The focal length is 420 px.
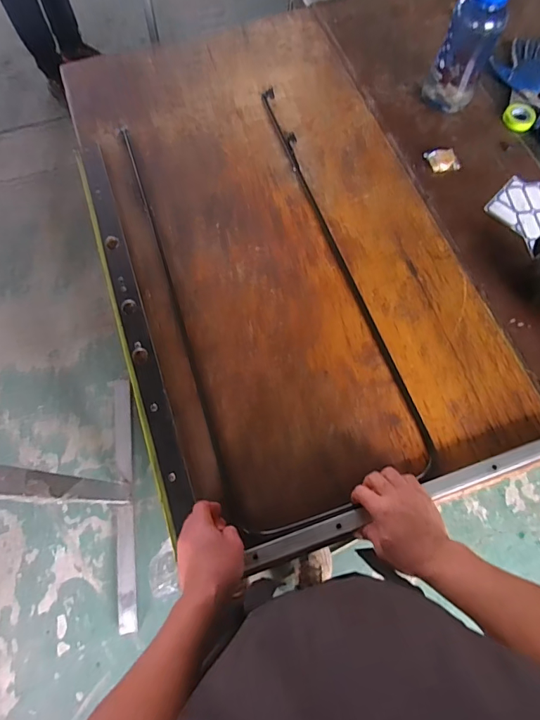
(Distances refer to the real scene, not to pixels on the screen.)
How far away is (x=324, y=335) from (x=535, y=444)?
382 millimetres

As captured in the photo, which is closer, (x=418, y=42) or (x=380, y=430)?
(x=380, y=430)

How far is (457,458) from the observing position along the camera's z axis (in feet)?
2.211

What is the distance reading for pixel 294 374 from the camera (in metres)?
0.735

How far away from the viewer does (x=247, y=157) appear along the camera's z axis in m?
0.925

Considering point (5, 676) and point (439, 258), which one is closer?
point (439, 258)

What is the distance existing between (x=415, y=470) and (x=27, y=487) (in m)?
0.732

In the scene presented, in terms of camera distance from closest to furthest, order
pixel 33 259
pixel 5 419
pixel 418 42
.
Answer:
pixel 418 42, pixel 5 419, pixel 33 259

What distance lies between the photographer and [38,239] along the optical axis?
1.903 m

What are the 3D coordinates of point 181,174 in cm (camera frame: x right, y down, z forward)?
(-19.1, -40.1, 90.3)

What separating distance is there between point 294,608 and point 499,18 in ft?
3.496

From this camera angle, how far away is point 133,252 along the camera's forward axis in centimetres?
82.6

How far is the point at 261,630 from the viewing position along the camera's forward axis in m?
0.354

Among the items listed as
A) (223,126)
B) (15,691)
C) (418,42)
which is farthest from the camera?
(15,691)

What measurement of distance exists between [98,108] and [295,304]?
67.7 centimetres

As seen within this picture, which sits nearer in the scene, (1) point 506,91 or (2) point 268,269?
(2) point 268,269

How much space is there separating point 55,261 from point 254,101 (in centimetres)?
127.0

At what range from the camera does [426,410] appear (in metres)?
0.703

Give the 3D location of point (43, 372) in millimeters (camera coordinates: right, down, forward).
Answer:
(-830, 45, 1533)

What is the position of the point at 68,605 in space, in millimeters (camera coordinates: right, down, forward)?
(-620, 754, 1286)

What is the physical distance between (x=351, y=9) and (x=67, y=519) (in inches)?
67.21

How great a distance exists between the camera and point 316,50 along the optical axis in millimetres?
1051

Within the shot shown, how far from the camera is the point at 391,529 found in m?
0.549
